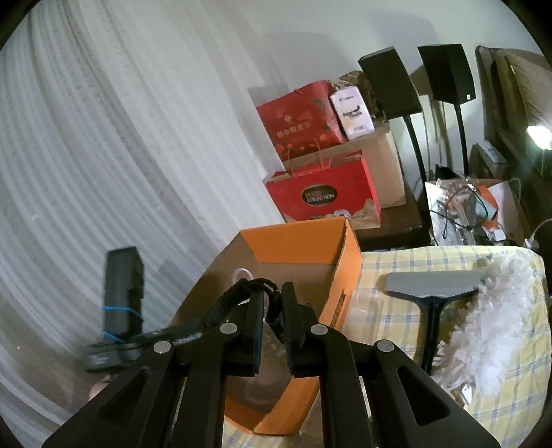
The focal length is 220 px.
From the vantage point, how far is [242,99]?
1.968 ft

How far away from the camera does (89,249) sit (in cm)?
35.5

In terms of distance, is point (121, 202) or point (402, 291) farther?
point (121, 202)

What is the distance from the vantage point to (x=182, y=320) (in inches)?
12.83

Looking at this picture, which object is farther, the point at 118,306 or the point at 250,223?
the point at 250,223

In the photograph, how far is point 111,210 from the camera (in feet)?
1.266

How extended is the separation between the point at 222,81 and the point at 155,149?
13.59 inches

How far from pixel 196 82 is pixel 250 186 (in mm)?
334

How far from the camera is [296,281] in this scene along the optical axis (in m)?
0.380

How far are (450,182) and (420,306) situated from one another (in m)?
0.522

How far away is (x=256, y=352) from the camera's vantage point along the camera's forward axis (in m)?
0.068

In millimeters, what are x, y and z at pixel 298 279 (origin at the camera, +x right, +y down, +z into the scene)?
(41, 101, 383)

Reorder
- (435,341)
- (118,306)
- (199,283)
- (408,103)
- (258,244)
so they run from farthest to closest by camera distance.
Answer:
(408,103) > (258,244) > (199,283) > (435,341) > (118,306)

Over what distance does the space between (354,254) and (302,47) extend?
92.4 centimetres

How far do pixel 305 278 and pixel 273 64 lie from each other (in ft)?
2.997

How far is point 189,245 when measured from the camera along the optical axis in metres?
0.489

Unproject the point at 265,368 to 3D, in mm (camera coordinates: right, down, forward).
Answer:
(-13, 208, 262)

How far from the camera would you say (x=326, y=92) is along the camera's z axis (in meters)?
0.544

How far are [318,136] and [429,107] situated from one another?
23.33 inches

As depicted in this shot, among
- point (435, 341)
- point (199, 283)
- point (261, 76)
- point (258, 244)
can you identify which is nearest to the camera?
point (435, 341)

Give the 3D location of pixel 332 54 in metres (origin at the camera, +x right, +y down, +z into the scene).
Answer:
(0.248, -0.736, 0.702)

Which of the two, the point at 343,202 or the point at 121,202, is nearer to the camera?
the point at 121,202

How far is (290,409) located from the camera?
156 millimetres
